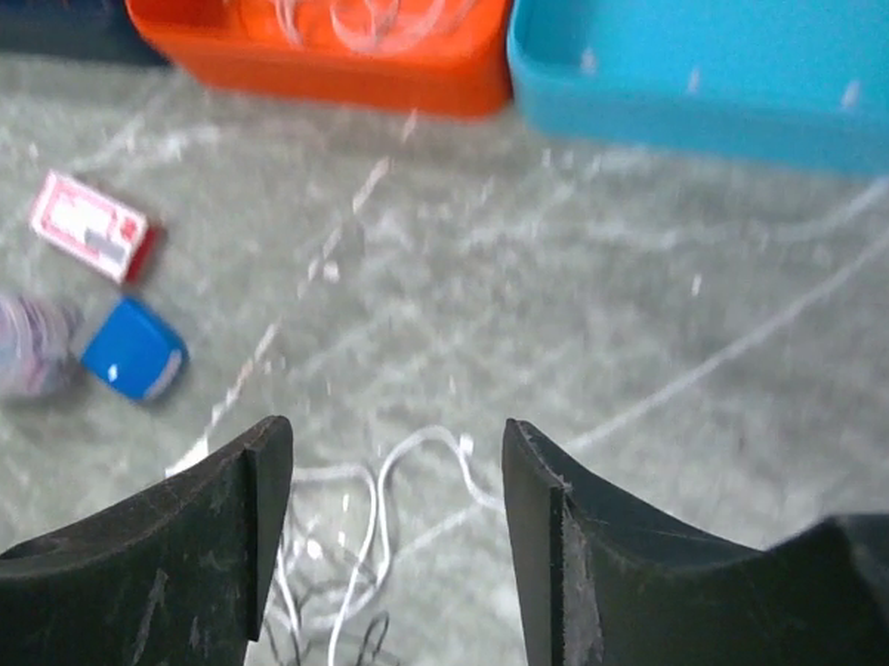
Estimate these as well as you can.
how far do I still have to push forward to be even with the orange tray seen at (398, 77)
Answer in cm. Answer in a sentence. The axial distance from the jaws to the orange tray seen at (398, 77) is 19.8 cm.
